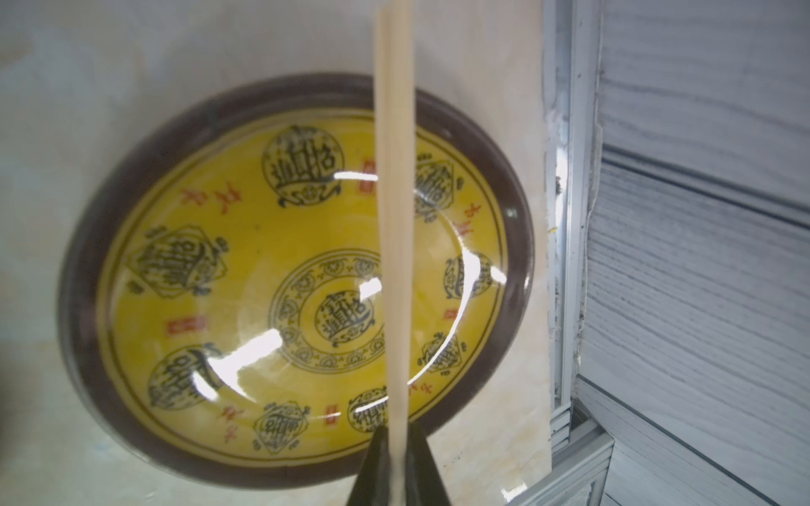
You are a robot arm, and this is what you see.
Query: My fingers vs the yellow plate at <79, 285>: how far apart, left to right?
Result: 8.2cm to the left
